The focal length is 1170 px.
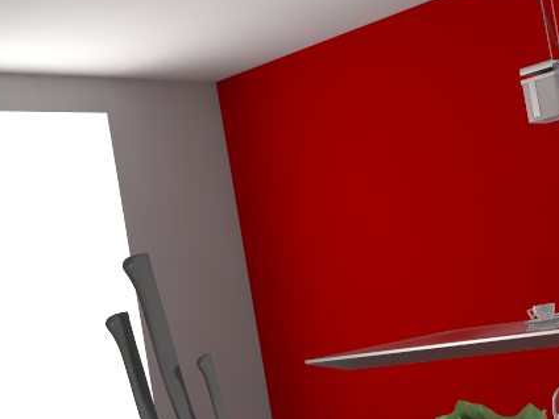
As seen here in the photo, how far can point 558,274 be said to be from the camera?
18.5 feet

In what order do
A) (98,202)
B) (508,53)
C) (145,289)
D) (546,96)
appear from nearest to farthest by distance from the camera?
(145,289), (546,96), (508,53), (98,202)

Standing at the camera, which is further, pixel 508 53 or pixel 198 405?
pixel 198 405

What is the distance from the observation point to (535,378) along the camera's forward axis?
18.9 feet

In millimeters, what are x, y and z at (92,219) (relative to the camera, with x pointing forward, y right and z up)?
(6506, -1046, -54)

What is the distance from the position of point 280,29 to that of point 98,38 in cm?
100

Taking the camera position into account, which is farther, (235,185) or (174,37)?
(235,185)

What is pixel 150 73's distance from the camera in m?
6.53

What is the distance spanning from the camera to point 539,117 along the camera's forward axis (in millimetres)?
3375

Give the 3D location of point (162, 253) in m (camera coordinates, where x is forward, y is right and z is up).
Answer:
(6.49, -0.65, -0.25)

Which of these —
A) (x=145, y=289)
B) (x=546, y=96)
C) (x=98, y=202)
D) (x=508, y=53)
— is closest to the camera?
(x=145, y=289)

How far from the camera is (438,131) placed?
6.06m

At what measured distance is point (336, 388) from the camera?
21.5 ft

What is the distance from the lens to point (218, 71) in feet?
22.3

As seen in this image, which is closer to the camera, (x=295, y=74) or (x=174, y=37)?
(x=174, y=37)

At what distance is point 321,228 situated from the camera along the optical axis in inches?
259

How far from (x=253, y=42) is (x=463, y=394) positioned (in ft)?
7.00

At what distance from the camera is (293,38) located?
20.8 ft

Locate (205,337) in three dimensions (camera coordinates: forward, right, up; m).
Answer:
(6.61, -0.42, -0.73)

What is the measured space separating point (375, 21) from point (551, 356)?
196 cm

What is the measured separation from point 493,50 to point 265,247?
5.94 feet

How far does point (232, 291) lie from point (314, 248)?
582mm

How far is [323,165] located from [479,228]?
104cm
